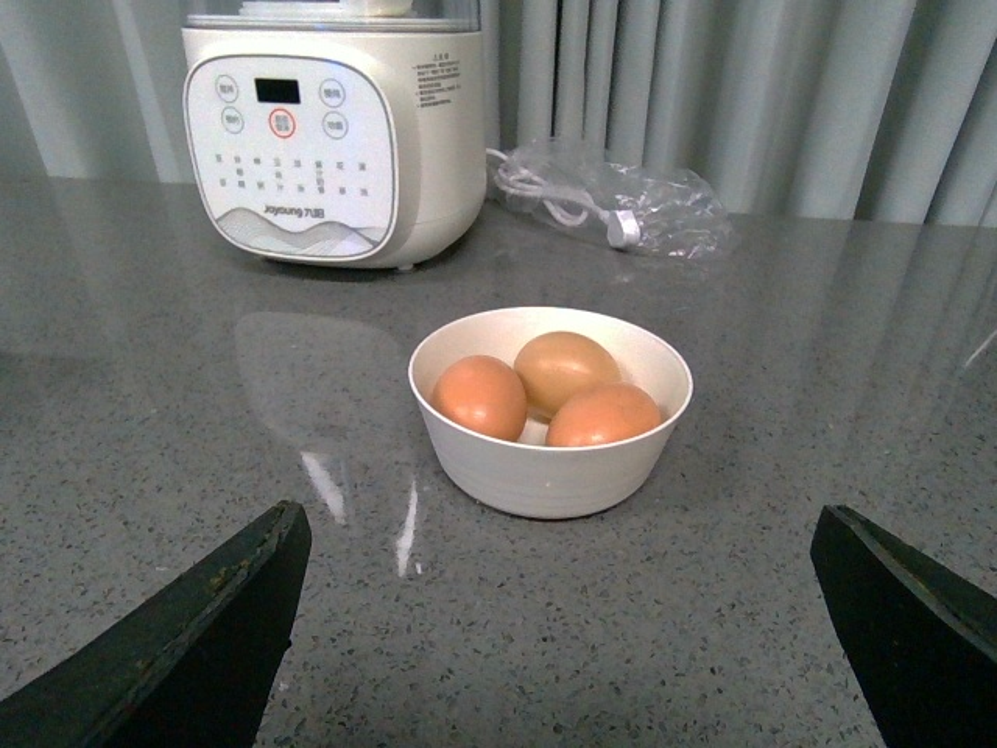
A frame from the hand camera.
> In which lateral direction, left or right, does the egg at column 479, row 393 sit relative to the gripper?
Left.
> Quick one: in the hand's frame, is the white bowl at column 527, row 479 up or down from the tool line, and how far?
Down: 76 millimetres.
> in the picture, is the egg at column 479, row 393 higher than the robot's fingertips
Yes.
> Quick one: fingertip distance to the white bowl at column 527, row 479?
129 millimetres.
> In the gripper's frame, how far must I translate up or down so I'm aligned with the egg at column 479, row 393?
Down: 64 millimetres.
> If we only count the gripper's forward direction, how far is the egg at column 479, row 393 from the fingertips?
146 millimetres.
